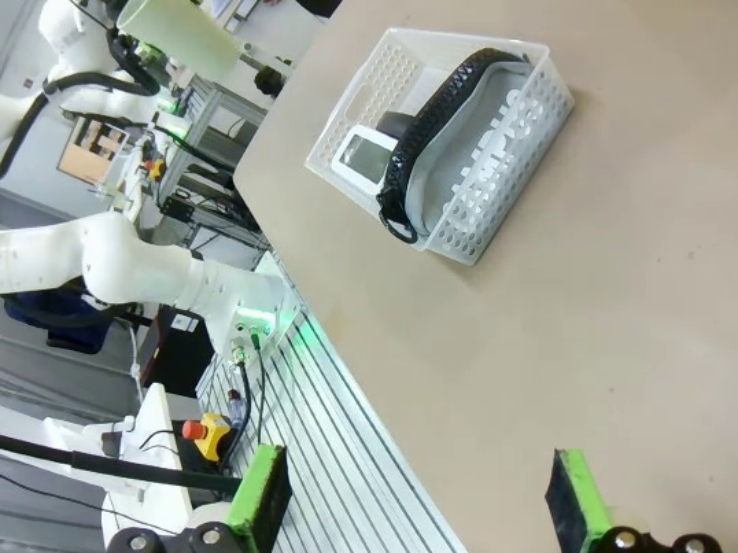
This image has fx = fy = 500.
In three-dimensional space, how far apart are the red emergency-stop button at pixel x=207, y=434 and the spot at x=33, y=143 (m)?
4.590 metres

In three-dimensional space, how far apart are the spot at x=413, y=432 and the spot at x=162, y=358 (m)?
1.864 metres

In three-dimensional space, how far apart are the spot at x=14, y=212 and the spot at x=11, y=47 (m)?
1.827 metres

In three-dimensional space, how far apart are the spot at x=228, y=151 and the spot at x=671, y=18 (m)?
2.295 metres

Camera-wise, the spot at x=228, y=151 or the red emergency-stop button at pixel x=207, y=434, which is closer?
The red emergency-stop button at pixel x=207, y=434

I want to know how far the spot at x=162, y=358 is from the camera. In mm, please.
2048 millimetres

